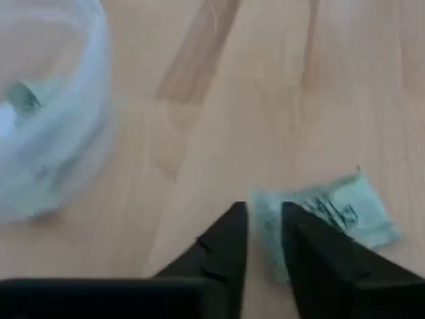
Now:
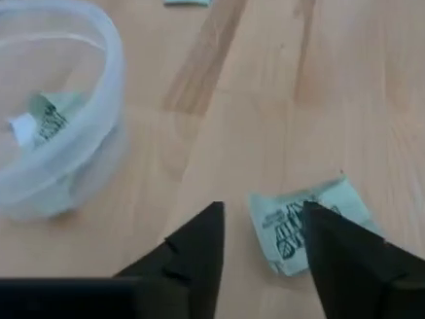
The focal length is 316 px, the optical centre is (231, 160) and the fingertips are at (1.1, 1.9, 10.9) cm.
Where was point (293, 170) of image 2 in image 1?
[302, 166]
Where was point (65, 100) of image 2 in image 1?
[46, 88]
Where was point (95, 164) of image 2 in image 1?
[80, 159]
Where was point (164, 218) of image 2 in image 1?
[157, 218]
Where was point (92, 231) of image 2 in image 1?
[78, 233]
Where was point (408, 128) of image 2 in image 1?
out of view
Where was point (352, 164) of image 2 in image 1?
[368, 160]
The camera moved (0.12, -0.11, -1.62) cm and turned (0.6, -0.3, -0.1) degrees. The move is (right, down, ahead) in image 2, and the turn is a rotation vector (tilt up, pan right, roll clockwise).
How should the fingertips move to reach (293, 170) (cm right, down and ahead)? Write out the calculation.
Same point in image 1: (302, 166)
Lens distortion: small
With the camera's turn undone = (302, 166) rotated by (-0.6, 0.3, 0.1) degrees = (304, 169)
Shift in x = 304 − 293 = 11 px
Pixels from centre = 304 − 231 = 73 px
Depth = (focal length × move right − pixels from centre × move ahead) / shift = (316 × 0.12 − 73 × (-1.62)) / 11 = (37.92 − (-118.26)) / 11 = 156.18 / 11 = 14.2 cm
Right of the camera = (x − centre x) × depth / focal length = (293 − 231) × 14.2 / 316 = 2.8 cm
Down from the camera = (y − centre y) × depth / focal length = (170 − 160) × 14.2 / 316 = 0.4 cm
From the fingertips = (right, down, depth) − fingertips = (2.8, 0.4, 14.2) − (1.1, 1.9, 10.9) = (1.7, -1.5, 3.3) cm
Between the fingers? no
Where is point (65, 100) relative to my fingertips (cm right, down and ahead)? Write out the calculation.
Same point in image 1: (46, 88)
Lens distortion: small
With the camera's turn undone = (46, 88) rotated by (-0.6, 0.3, 0.1) degrees = (49, 91)
Shift in x = 49 − 65 = -16 px
Pixels from centre = 49 − 231 = -182 px
Depth = (focal length × move right − pixels from centre × move ahead) / shift = (316 × 0.12 − (-182) × (-1.62)) / (-16) = (37.92 − 294.84) / (-16) = -256.92 / (-16) = 16.1 cm
Right of the camera = (x − centre x) × depth / focal length = (65 − 231) × 16.1 / 316 = -8.5 cm
Down from the camera = (y − centre y) × depth / focal length = (100 − 160) × 16.1 / 316 = -3.1 cm
From the fingertips = (right, down, depth) − fingertips = (-8.5, -3.1, 16.1) − (1.1, 1.9, 10.9) = (-9.6, -5.0, 5.2) cm
Between the fingers? no
